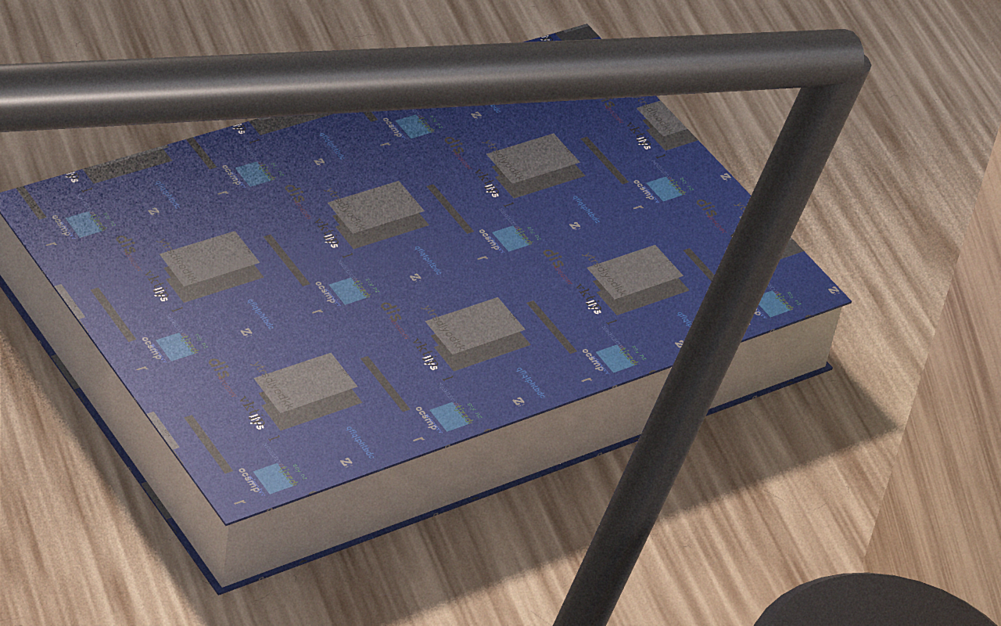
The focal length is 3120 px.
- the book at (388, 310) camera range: 0.947 m
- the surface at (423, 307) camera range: 0.950 m
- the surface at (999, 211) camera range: 0.821 m
